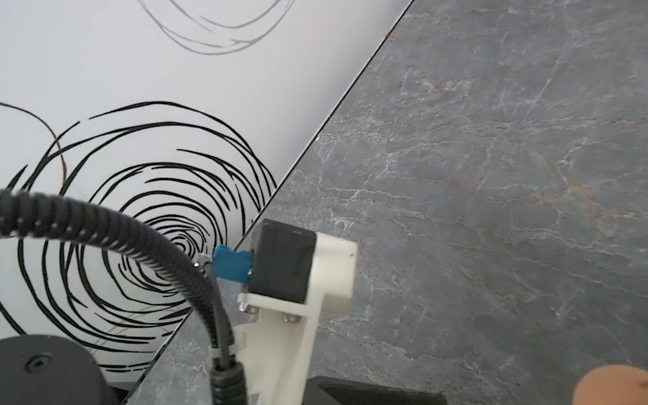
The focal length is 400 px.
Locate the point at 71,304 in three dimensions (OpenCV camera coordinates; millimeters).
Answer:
(-279, 106, 425)

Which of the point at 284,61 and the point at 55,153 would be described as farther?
the point at 284,61

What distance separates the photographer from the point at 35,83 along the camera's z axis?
35.6cm

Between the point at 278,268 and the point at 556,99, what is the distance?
0.855ft

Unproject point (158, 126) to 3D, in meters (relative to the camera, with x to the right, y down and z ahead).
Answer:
(-0.176, -0.073, 0.427)

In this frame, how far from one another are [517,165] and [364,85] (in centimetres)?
20.5

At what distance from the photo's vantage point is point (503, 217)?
0.939 ft

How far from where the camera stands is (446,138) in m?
0.352

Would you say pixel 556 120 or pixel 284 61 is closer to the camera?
pixel 556 120

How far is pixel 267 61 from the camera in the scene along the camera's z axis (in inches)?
18.66

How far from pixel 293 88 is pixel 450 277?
1.018ft

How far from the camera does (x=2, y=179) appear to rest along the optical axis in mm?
361

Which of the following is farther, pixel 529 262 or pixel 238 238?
pixel 238 238

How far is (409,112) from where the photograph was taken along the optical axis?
394mm

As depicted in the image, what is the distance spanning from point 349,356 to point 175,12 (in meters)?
0.345

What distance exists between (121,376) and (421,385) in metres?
0.404

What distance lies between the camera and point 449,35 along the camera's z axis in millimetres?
417

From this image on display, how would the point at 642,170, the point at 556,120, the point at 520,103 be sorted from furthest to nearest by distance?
the point at 520,103, the point at 556,120, the point at 642,170

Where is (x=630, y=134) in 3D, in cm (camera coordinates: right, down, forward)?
(19.9, -4.0, 26.7)

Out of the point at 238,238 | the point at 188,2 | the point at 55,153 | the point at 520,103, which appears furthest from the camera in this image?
the point at 238,238

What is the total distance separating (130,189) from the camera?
0.428m

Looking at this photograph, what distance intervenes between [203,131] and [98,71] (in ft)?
0.371

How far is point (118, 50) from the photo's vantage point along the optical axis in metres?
0.387
